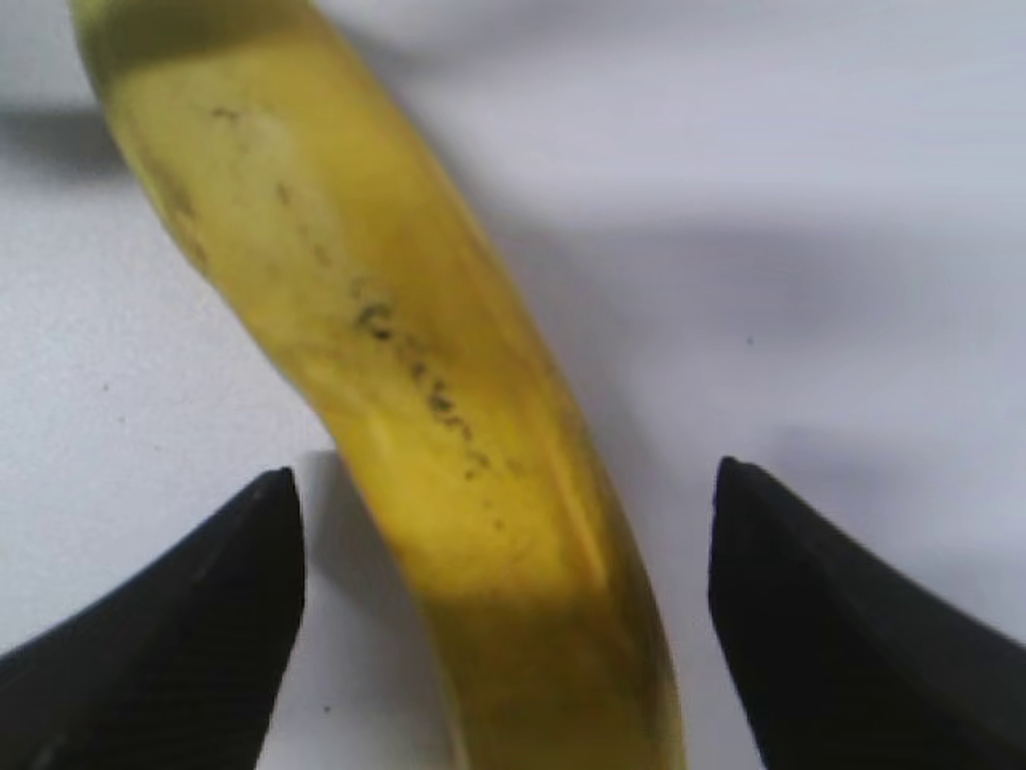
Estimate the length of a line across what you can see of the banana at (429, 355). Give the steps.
True size ~ 3.2 cm
Edge pixels: (321, 417), (523, 303)
Size in the image = sqrt((523 - 321)**2 + (417 - 303)**2) = 232 px
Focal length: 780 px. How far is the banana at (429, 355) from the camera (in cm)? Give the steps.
Distance from the camera = focal length * true size / size in the image = 780 * 3.2 / 232 = 10.8 cm
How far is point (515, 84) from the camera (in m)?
0.14
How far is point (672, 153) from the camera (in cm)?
14.4
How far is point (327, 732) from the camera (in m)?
0.14
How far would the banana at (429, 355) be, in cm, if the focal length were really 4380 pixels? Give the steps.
Distance from the camera = focal length * true size / size in the image = 4380 * 3.2 / 232 = 60.4 cm
